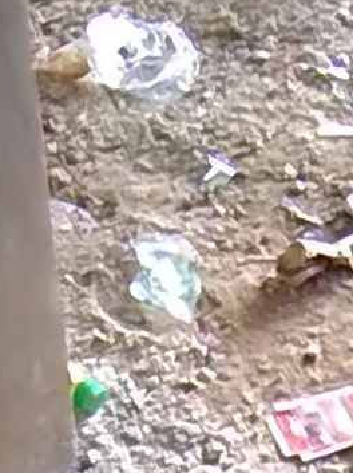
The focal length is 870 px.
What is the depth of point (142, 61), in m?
1.259
